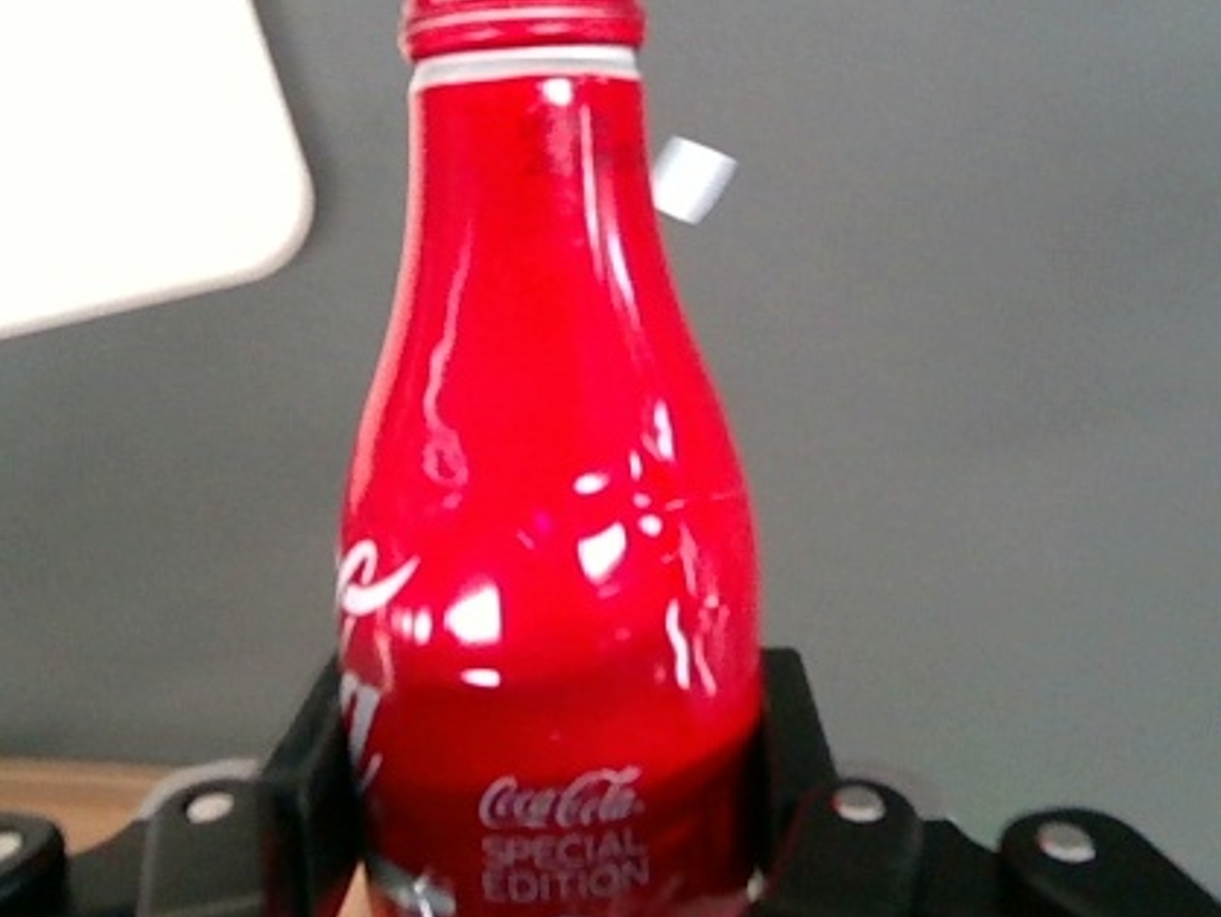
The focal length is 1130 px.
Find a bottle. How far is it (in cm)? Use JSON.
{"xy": [544, 570], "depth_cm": 11.1}
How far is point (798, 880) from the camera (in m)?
0.093
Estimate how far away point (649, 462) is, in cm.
11.7
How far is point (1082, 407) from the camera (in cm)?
48.4
